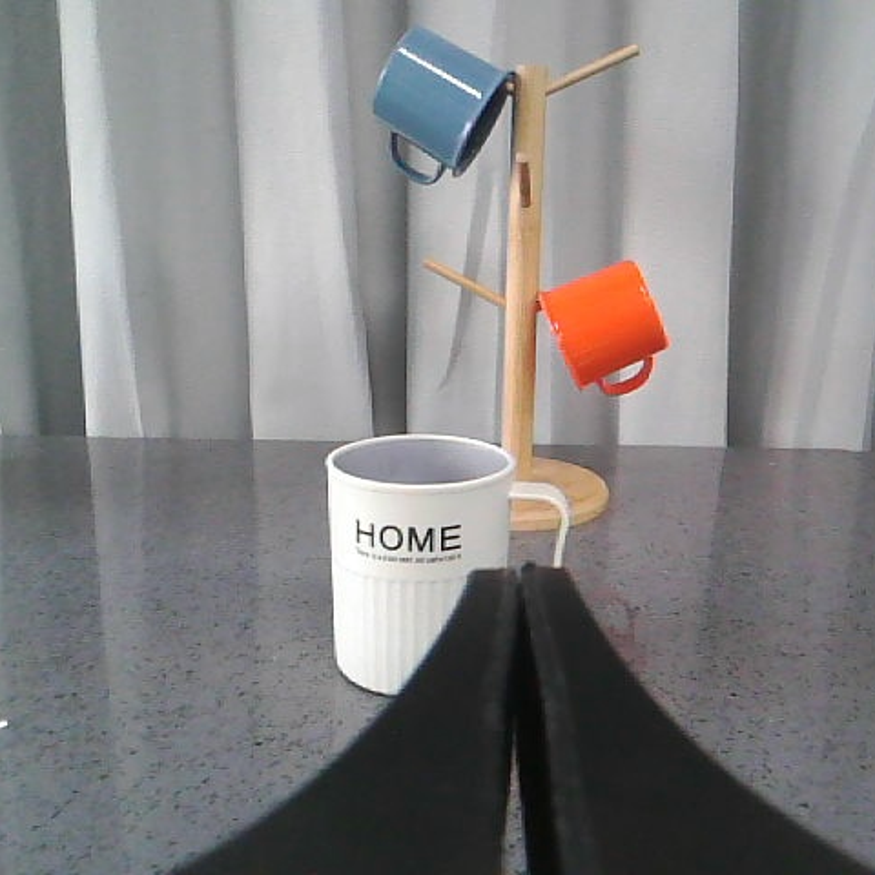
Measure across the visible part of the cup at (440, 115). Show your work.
Real size ~ 7.5 cm
Edge pixels: (377, 82), (485, 139)
Apparent size = sqrt((485 - 377)**2 + (139 - 82)**2) = 122 px
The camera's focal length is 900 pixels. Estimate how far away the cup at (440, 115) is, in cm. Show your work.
Distance = focal length * real size / apparent size = 900 * 7.5 / 122 = 55.3 cm
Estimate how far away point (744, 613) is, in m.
0.474
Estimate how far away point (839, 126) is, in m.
0.712
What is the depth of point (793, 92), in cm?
72.0
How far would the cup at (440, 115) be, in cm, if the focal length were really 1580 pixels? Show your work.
Distance = focal length * real size / apparent size = 1580 * 7.5 / 122 = 97.1 cm
